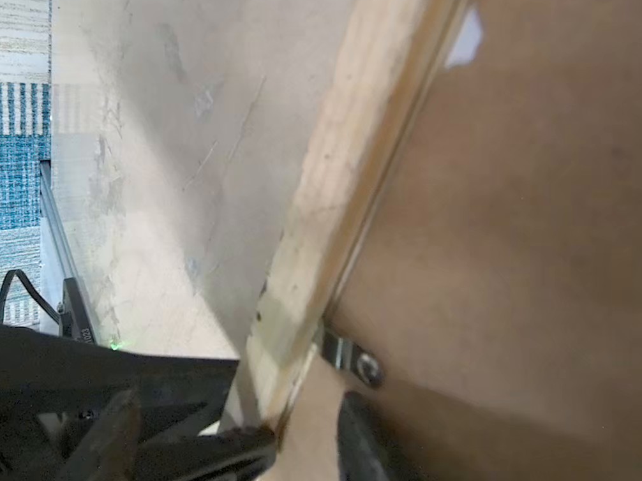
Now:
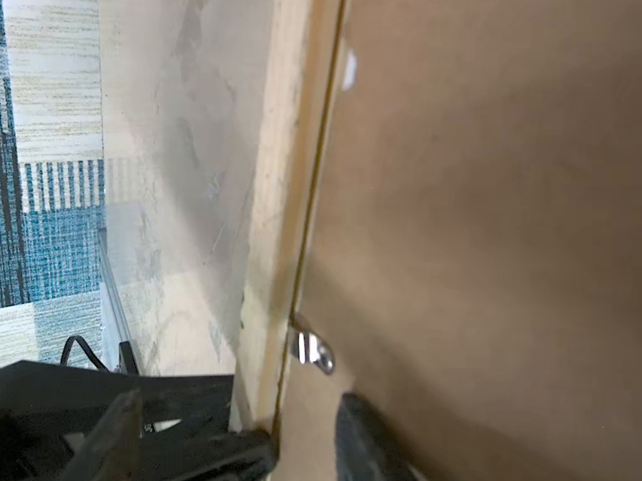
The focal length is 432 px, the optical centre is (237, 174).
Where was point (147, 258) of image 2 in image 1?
[104, 187]
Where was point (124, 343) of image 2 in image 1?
[69, 280]
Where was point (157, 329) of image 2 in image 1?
[112, 264]
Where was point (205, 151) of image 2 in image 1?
[195, 60]
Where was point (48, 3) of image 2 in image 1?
out of view
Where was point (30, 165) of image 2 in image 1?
out of view
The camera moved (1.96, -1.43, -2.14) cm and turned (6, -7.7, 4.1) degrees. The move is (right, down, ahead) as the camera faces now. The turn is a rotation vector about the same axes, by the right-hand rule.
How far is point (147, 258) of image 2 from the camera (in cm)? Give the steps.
In image 1: (104, 187)
Lens distortion: small
With the camera's turn undone = (104, 187) rotated by (-6, 7.7, -4.1) degrees = (167, 239)
Parallax in x = 167 - 147 = 20 px
Pixels from centre = 167 - 237 = -70 px
Depth = (focal length * move right - pixels from centre * move ahead) / parallax = (432 * 1.96 - (-70) * (-2.14)) / 20 = (846.72 - 149.8) / 20 = 696.92 / 20 = 34.8 cm
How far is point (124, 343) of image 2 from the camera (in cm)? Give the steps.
In image 1: (69, 280)
Lens distortion: small, but non-square pixels can throw off triangulation
Estimated depth ~ 47.5 cm
